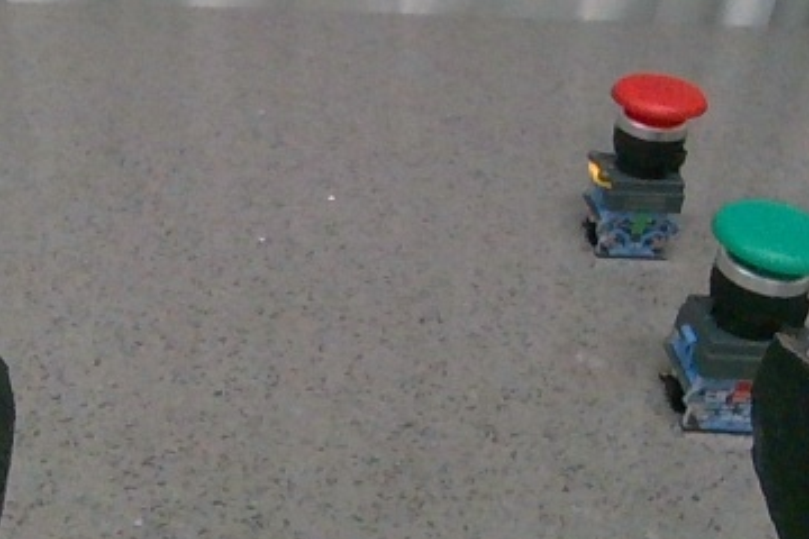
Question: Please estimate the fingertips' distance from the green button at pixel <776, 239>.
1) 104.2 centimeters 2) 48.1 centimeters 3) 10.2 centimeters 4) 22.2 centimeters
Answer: 4) 22.2 centimeters

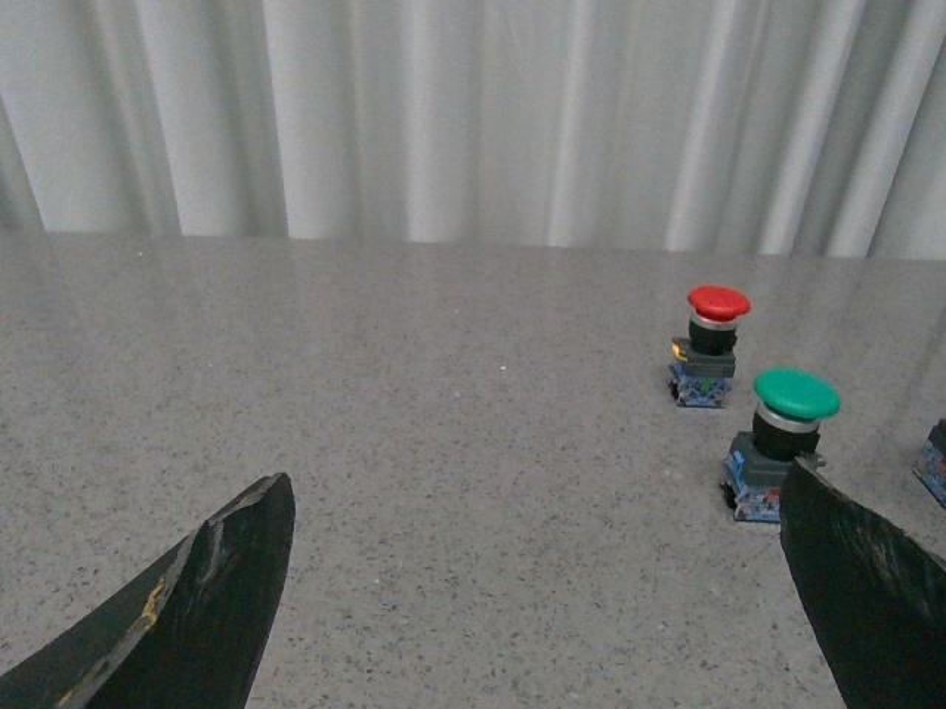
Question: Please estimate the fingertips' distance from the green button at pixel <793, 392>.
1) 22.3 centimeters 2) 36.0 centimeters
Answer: 1) 22.3 centimeters

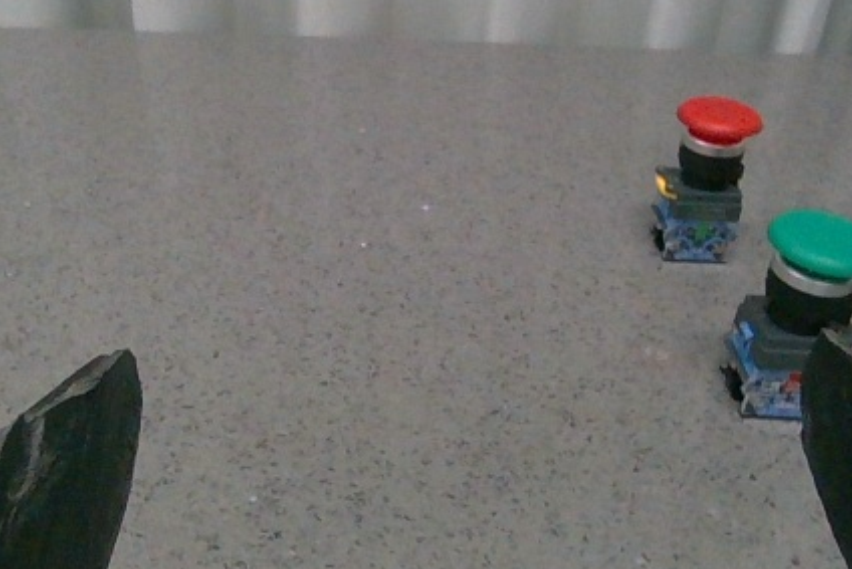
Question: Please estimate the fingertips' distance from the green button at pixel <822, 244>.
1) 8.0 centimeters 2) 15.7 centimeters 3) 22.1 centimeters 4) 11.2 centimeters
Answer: 3) 22.1 centimeters

